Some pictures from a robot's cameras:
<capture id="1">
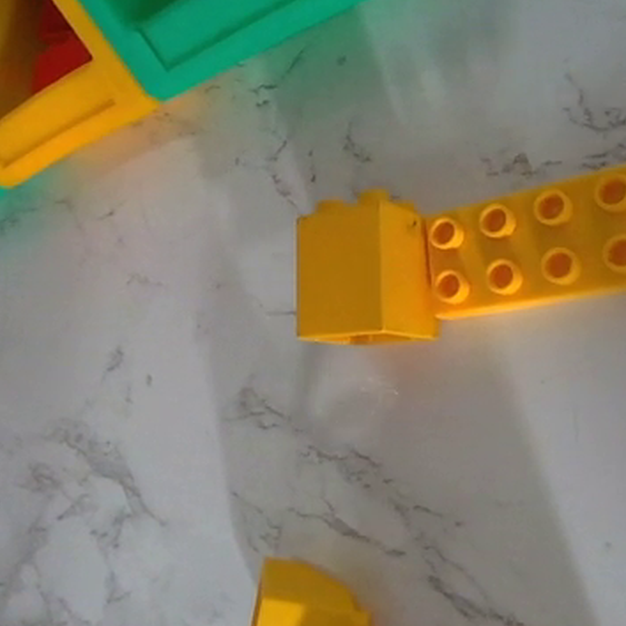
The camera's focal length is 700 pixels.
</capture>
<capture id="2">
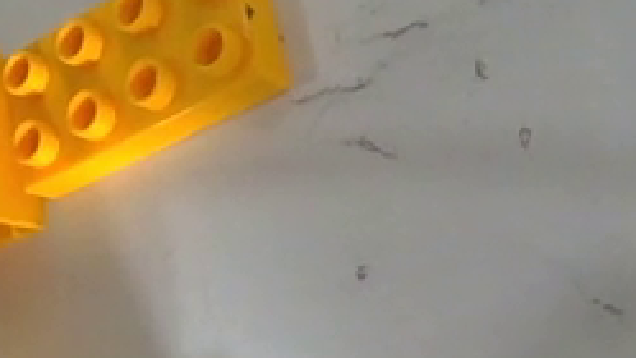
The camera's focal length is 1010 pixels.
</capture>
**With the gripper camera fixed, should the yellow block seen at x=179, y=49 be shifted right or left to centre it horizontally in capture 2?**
Right.

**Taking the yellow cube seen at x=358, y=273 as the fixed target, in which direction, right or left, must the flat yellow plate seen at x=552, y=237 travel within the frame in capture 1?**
Left.

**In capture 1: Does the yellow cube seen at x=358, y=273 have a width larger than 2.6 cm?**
Yep.

